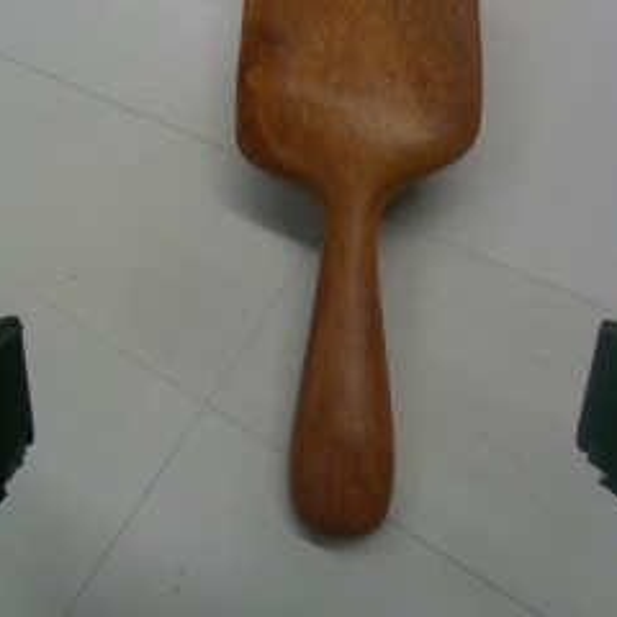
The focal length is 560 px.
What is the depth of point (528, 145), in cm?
20.7
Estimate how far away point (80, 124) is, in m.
0.25
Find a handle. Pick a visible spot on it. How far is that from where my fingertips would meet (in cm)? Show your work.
Where the fingertips would meet: at (294, 351), depth ≈ 11.2 cm
Handle: at (340, 440), depth ≈ 15.5 cm
Ahead = object depth - fingertip depth = 15.5 - 11.2 = 4.3 cm
Right of the fingertips ≈ 1.6 cm
Down from the fingertips ≈ 2.8 cm
Distance = √(ahead² + right² + down²) = √(4.3² + 1.6² + 2.8²) = 5.4 cm
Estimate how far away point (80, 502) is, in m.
0.18
